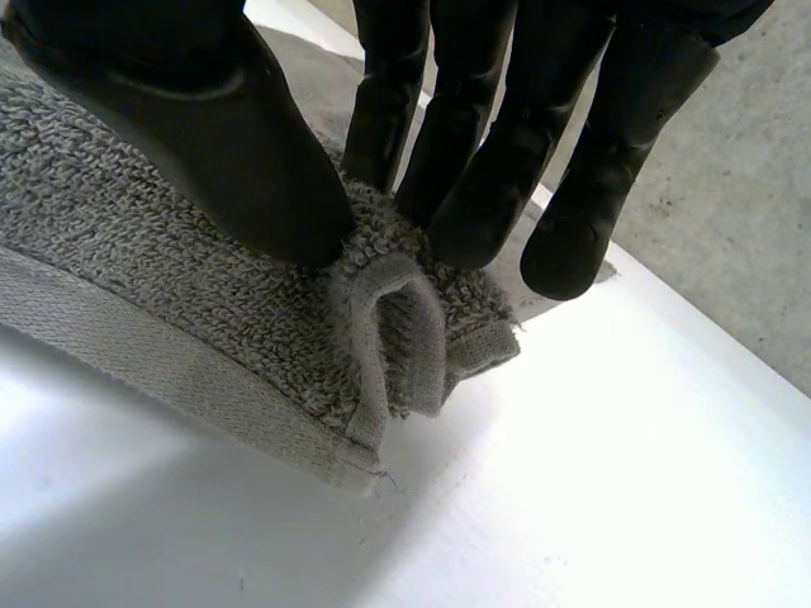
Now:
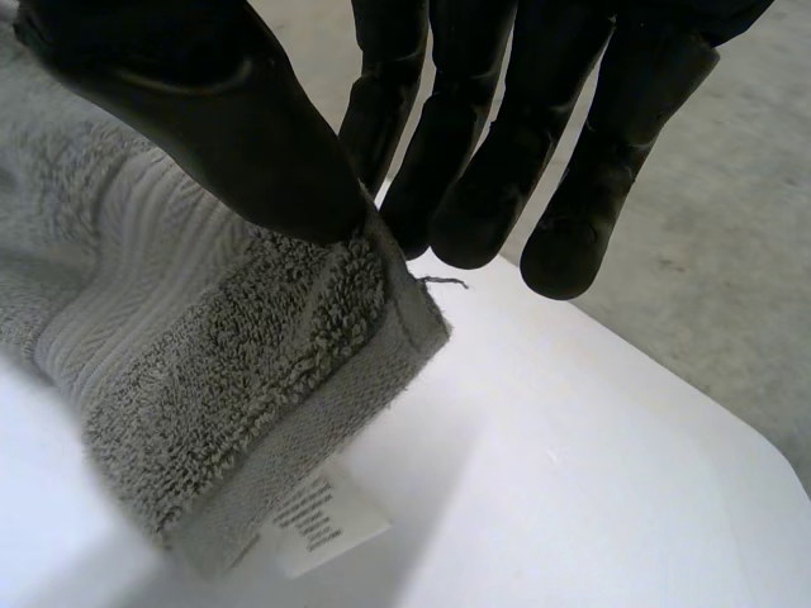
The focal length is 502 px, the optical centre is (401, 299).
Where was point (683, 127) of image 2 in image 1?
out of view
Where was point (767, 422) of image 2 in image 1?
out of view
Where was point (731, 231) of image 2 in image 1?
out of view
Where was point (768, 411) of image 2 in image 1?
out of view
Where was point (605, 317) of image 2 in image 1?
[754, 343]
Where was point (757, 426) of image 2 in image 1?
out of view
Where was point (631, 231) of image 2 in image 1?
[803, 254]
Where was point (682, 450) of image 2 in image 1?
out of view
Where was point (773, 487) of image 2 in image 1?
out of view
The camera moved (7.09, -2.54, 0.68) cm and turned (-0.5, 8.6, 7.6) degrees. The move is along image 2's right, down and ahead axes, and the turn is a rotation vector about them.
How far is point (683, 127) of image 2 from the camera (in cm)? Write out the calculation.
Match in image 1: out of view, so can't triangulate
Estimated depth ≈ 55.8 cm
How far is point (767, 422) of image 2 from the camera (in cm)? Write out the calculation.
Match in image 1: out of view, so can't triangulate
Estimated depth ≈ 60.2 cm
